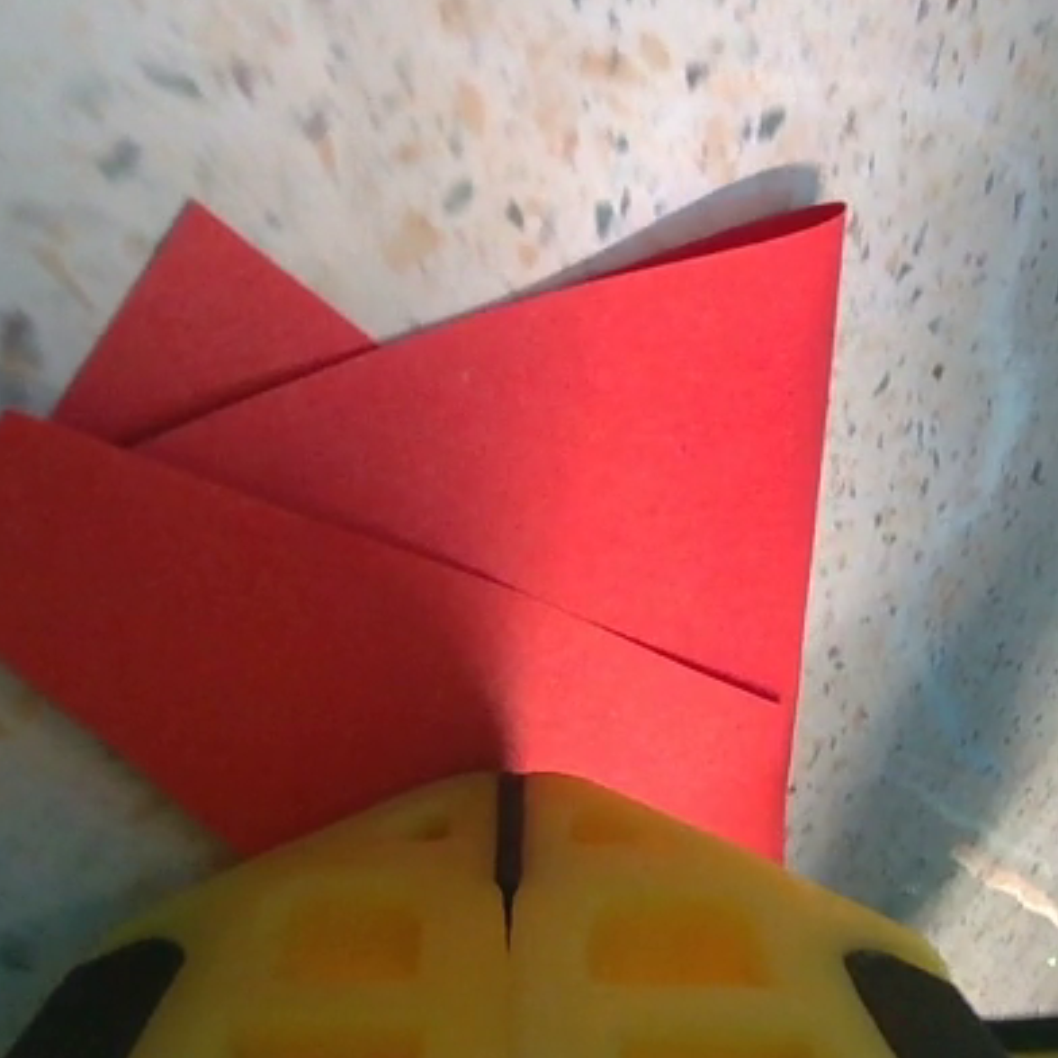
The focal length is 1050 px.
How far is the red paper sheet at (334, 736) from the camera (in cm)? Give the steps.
True span: about 2.3 cm
Endpoints: (299, 836), (401, 551)
Apparent span = sqrt((401 - 299)^2 + (836 - 551)^2) = 303 px
Depth = focal length * true span / apparent span = 1050 * 2.3 / 303 = 8.0 cm
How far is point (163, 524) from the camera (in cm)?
6.3
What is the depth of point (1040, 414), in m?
0.158
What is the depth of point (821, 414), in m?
0.110
